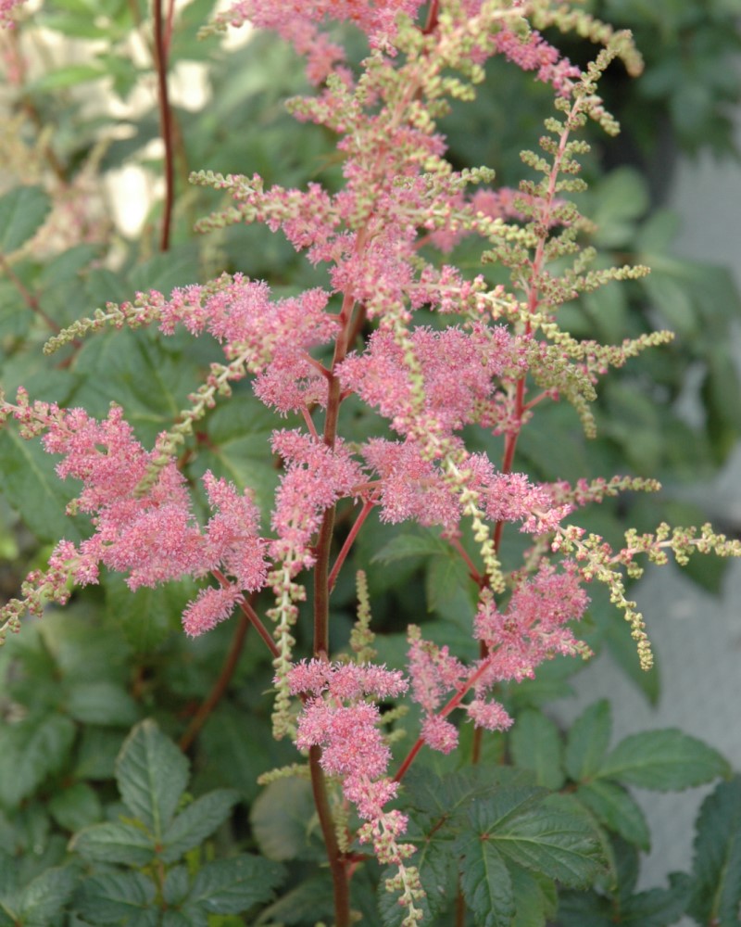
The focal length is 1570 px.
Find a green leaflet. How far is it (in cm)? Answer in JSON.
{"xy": [663, 761], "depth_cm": 71.8}
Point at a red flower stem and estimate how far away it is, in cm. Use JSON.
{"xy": [443, 714], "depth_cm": 57.1}
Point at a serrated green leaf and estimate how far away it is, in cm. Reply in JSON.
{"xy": [539, 834], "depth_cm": 57.1}
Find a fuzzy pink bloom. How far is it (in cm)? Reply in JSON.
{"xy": [146, 515], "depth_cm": 52.5}
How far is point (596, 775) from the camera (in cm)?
72.3
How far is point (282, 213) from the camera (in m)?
0.49
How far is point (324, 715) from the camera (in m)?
0.53
